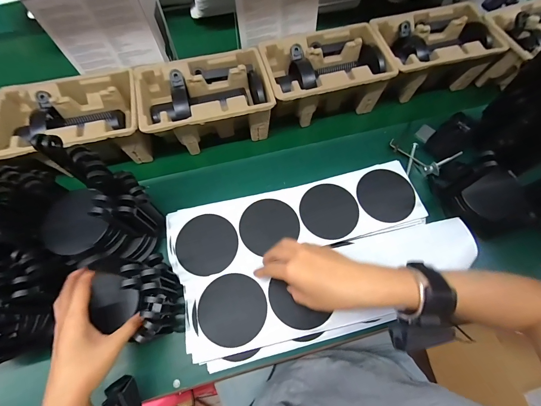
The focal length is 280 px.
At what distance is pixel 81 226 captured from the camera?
452 mm

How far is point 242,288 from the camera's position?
0.403 meters

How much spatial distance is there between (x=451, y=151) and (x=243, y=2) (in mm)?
505

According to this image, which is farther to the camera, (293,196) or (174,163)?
(174,163)

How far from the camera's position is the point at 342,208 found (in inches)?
17.73

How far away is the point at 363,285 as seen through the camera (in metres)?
0.295

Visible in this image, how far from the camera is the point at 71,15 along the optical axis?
405 mm

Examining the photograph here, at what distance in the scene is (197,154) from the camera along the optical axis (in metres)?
0.551

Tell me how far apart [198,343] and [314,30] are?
0.571m

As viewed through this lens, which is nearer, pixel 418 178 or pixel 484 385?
pixel 418 178

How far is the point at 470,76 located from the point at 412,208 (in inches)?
13.56

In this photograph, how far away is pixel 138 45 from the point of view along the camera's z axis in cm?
47.1

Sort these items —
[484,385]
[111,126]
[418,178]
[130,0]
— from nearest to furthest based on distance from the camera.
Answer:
1. [130,0]
2. [111,126]
3. [418,178]
4. [484,385]

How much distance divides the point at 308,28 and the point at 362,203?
1.128 ft

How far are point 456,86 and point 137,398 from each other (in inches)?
31.14

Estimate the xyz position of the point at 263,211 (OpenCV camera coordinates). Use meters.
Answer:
(-0.011, 0.014, 0.456)

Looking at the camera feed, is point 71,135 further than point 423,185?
No

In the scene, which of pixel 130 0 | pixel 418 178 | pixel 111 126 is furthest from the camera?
pixel 418 178

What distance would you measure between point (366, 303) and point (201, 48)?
725 millimetres

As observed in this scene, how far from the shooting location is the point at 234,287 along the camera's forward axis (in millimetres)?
404

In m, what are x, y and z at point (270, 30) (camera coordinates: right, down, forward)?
(0.000, -0.319, 0.512)

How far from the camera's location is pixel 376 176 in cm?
46.4

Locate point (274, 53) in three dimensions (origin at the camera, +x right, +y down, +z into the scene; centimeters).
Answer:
(0.7, -28.2, 52.3)
